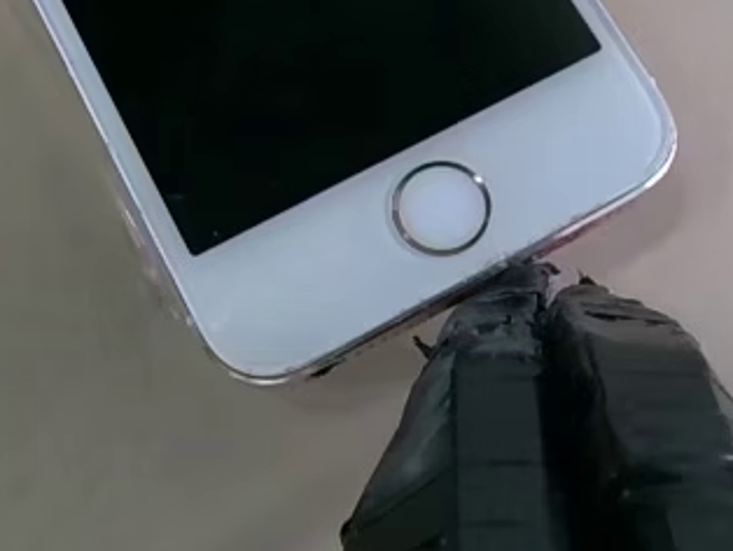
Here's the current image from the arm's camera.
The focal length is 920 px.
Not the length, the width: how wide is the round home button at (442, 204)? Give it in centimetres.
1.1 centimeters
